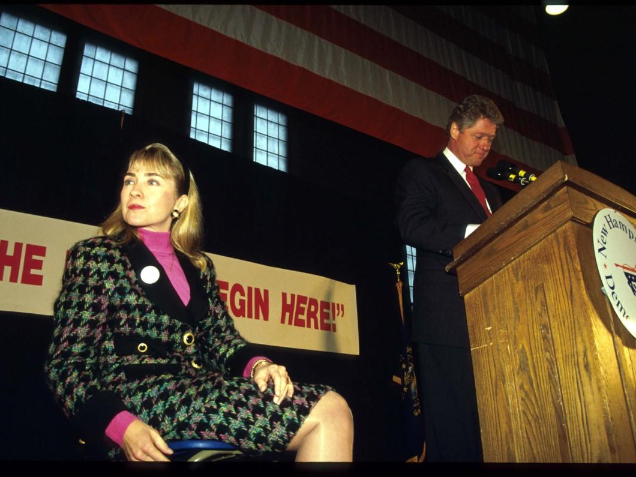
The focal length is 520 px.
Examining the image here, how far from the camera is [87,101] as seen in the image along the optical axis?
8.61 feet

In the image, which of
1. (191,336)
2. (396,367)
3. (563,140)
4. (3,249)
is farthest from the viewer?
(563,140)

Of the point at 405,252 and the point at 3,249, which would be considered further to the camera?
the point at 405,252

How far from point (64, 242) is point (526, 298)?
76.2 inches

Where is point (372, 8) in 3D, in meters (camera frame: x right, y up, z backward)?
(0.36, 1.50, -3.41)

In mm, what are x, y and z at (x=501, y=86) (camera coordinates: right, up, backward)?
(1384, 1142, -3952)

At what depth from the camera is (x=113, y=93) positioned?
323cm

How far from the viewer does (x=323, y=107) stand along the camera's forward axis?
2.94 m

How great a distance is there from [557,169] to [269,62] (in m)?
2.02

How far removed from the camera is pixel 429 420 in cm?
155

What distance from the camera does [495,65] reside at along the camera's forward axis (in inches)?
158

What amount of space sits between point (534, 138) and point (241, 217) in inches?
91.8

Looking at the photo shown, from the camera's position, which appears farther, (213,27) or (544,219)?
(213,27)

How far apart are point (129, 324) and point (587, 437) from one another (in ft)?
3.22

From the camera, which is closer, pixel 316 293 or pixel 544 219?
pixel 544 219

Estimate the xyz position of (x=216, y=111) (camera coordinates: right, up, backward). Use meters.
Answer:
(-0.71, 0.88, -3.66)

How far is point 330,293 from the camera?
10.3 feet

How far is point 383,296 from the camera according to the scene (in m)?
3.60

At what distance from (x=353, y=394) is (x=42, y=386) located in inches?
68.9

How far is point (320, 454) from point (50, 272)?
1.60 m

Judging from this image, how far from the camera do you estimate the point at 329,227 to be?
348cm

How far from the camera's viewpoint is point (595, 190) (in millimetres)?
1151

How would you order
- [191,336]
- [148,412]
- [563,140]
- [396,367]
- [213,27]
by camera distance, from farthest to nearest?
[563,140] → [396,367] → [213,27] → [191,336] → [148,412]
